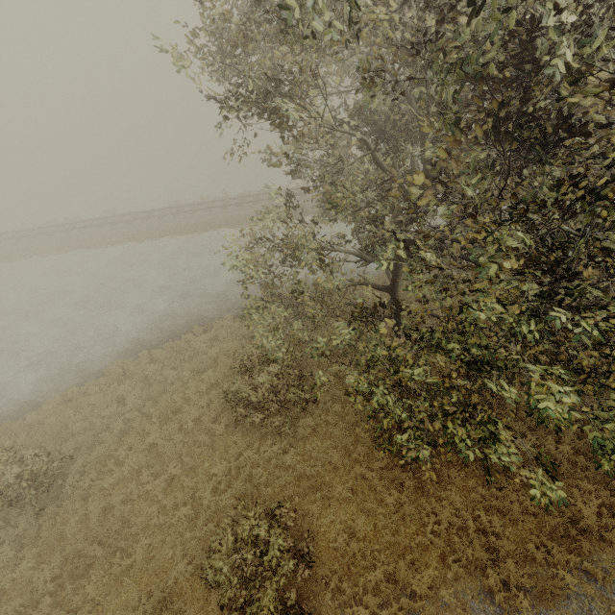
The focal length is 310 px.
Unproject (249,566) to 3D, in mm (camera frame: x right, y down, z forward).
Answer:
(-1313, 5849, 6945)

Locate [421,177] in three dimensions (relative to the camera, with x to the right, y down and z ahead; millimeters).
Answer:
(1785, -2041, 4820)

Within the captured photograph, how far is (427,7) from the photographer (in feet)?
13.4

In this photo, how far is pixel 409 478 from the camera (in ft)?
31.4

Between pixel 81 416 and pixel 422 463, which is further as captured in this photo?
pixel 81 416

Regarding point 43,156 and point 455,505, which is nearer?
point 455,505

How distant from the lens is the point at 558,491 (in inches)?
237

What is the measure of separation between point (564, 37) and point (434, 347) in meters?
5.44

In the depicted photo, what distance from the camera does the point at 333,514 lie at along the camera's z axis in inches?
361

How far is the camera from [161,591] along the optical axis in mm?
7949

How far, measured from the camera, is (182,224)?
26328mm

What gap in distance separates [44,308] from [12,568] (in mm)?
15923

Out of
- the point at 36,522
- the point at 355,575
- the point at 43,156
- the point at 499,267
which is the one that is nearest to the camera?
the point at 499,267

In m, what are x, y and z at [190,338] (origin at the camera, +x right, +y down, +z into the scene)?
(-5.91, 1.58, 15.57)

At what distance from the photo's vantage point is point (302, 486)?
9297 mm

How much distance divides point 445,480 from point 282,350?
21.2 feet

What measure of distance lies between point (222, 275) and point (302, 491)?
14514 mm

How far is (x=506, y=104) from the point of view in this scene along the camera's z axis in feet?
14.9

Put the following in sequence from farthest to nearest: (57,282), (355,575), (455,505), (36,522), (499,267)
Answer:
(57,282) > (36,522) > (455,505) > (355,575) > (499,267)

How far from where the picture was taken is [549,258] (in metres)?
4.64

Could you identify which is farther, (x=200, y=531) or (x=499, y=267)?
(x=200, y=531)
